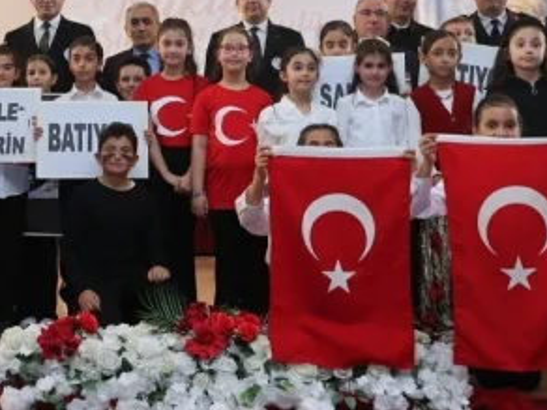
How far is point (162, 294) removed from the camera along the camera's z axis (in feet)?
11.4

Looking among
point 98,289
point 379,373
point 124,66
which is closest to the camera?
point 379,373

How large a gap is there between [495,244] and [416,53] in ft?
6.61

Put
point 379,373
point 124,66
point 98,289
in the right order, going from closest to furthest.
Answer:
point 379,373 < point 98,289 < point 124,66

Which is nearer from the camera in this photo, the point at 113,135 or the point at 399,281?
the point at 399,281

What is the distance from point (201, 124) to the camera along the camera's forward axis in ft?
12.3

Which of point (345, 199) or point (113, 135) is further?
point (113, 135)

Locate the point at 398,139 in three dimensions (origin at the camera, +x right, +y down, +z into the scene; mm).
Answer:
(514, -278, 3701)

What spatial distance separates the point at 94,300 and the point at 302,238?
97cm

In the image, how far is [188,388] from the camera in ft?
8.55

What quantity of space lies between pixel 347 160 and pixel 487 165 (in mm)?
450

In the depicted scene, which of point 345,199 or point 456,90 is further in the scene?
point 456,90

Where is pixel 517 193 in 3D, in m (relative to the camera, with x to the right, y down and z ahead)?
(0.77, -0.04, 2.88)

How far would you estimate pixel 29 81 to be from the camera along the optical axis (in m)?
3.97

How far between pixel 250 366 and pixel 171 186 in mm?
1386

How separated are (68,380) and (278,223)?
0.84 meters

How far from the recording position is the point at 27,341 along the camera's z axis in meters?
2.66

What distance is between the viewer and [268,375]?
106 inches

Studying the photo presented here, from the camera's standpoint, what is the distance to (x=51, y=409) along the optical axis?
8.58 feet

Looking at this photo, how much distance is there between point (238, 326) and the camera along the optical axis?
2.83 m

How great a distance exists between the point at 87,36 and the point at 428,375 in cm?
236

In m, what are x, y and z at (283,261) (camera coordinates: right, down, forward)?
(0.03, 0.18, 2.82)

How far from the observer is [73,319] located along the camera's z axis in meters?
2.77
